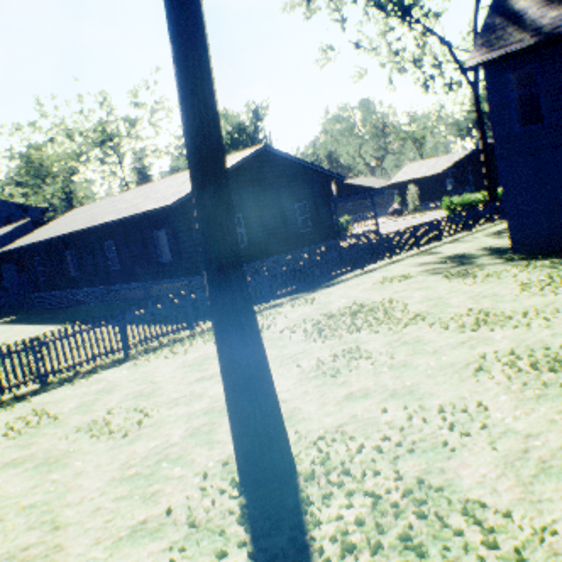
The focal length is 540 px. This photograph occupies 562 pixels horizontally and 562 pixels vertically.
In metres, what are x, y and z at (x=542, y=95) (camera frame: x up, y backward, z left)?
(6.20, -18.15, -8.71)

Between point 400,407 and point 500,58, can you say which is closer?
point 400,407

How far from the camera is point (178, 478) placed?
7094 mm

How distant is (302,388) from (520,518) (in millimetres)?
5103

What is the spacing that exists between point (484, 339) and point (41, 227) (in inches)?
1574

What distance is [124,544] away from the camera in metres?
5.78

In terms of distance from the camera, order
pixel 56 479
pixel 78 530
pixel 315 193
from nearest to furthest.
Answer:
1. pixel 78 530
2. pixel 56 479
3. pixel 315 193

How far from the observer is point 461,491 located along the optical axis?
557 cm

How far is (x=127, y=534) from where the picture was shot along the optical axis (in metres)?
5.97

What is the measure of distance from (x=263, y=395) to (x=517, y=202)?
16322 mm

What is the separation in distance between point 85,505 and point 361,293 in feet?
41.8

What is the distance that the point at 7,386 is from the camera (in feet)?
43.8

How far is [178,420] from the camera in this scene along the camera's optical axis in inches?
366

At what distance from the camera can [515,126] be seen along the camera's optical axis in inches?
745

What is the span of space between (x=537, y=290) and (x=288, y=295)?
31.5ft

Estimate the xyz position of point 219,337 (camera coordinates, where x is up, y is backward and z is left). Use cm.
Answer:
(-65, -624, 72)

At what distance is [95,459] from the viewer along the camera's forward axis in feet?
27.1

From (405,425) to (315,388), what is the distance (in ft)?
8.05

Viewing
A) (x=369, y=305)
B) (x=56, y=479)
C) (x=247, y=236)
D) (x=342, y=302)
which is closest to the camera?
(x=56, y=479)

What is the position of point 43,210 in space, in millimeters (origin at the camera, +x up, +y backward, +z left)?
(6967, -52809, 23546)

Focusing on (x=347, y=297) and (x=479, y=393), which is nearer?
(x=479, y=393)

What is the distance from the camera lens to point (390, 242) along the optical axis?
2588 cm

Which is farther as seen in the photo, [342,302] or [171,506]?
[342,302]
